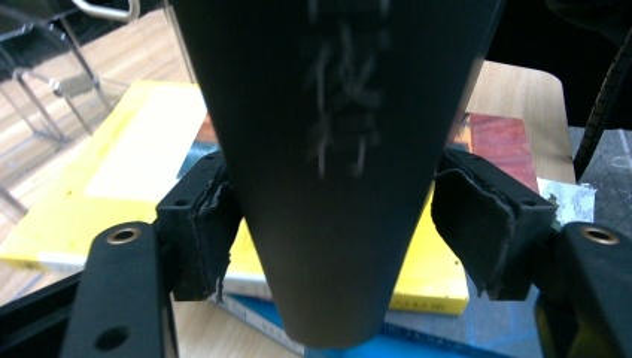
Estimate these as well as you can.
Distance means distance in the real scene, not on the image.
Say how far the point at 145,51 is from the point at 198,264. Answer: Somewhere around 17.8 in.
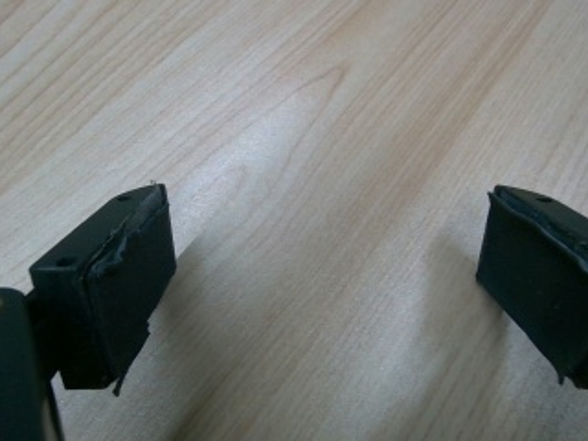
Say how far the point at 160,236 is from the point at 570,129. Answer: Somewhere around 4.7 in.
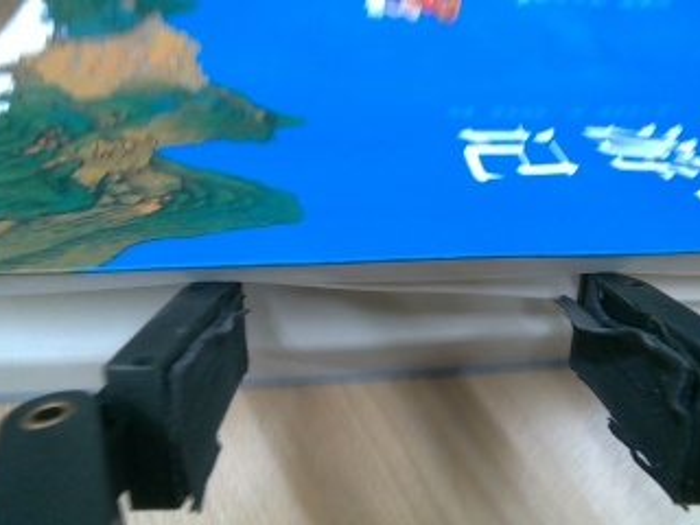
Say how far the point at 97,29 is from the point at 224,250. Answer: Somewhere around 4.8 in.
